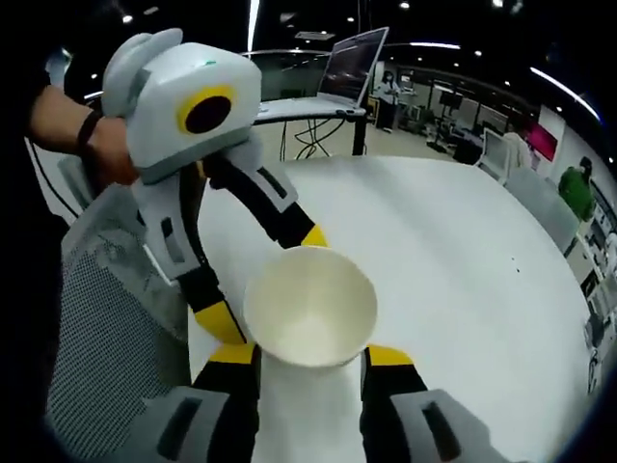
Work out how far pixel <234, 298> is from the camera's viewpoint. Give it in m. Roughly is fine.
0.23

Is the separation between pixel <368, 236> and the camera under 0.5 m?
yep

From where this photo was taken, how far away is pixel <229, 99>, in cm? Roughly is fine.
7

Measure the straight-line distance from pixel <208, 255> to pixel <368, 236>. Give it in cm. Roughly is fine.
24

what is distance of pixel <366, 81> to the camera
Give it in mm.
308

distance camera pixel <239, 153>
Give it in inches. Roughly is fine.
5

